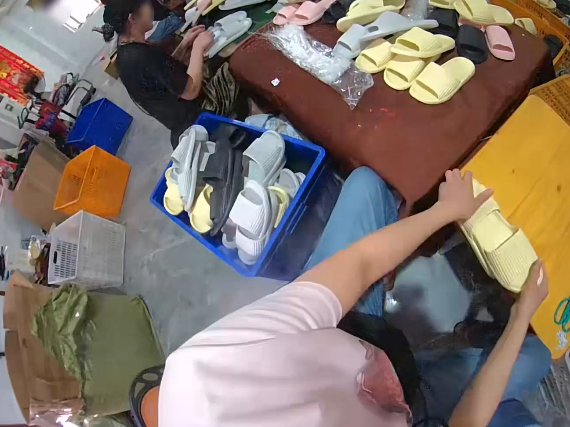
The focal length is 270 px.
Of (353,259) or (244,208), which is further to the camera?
(244,208)

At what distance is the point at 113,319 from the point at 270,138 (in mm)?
1181

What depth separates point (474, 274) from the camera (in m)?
0.863

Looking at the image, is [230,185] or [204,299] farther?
[204,299]

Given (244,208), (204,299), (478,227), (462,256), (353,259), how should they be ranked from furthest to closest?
(204,299)
(462,256)
(244,208)
(478,227)
(353,259)

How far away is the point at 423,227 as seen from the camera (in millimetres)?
449

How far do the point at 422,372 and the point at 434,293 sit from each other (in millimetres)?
535

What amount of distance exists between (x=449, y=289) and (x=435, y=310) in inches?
3.94

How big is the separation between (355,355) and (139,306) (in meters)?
1.532

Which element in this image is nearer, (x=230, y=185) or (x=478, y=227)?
(x=478, y=227)

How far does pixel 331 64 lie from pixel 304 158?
432 millimetres

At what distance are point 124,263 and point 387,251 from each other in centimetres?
187.1

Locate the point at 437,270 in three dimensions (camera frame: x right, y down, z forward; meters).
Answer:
(0.601, 0.213, 0.930)

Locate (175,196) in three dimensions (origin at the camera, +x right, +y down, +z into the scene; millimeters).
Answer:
(-439, -72, 1032)

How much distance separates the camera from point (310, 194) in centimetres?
85.3

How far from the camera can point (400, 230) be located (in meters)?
0.436

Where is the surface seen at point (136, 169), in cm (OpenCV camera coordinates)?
(-125.9, -39.6, 204.8)

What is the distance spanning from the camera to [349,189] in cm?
63.3

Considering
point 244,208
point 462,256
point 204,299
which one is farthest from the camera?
point 204,299

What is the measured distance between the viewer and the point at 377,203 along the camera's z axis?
2.000ft

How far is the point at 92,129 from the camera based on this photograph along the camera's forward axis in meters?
2.053

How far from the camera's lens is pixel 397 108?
25.48 inches

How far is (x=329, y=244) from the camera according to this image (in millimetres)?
644
